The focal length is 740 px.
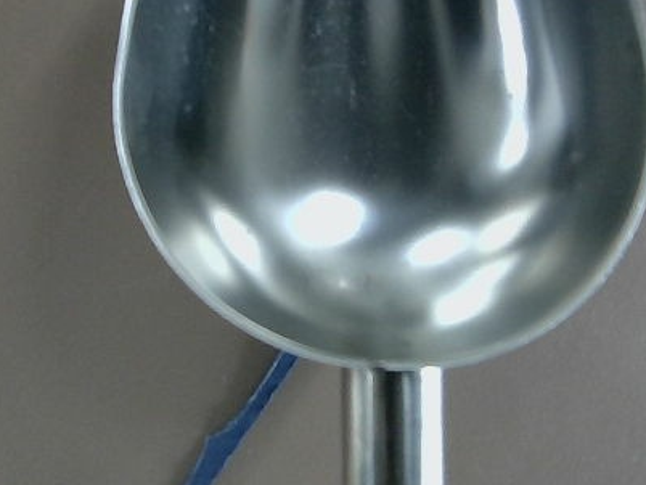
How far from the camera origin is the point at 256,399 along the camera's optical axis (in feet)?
0.790

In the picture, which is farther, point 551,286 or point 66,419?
point 66,419

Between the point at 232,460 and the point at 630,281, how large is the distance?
140mm

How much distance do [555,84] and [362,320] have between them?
6.3 centimetres

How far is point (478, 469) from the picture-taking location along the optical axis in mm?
243

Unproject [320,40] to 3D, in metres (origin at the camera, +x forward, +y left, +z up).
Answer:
(0.148, 0.000, 0.041)

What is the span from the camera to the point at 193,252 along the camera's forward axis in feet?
0.457

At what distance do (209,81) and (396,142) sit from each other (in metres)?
0.039

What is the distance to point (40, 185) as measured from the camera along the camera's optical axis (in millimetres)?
237

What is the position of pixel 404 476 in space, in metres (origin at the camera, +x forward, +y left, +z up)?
(0.114, -0.012, -0.035)

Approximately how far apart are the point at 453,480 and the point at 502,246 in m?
0.127

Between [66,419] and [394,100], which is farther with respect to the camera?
[66,419]

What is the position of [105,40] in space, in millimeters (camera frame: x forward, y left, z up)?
(235, 70, 65)

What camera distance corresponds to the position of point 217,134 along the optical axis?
14.5 cm

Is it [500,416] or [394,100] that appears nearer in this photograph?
[394,100]

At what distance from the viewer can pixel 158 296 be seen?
0.239 metres

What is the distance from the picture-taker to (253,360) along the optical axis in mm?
240

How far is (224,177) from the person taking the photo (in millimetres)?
144

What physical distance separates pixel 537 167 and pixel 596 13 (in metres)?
0.038

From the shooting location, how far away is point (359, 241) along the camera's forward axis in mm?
142
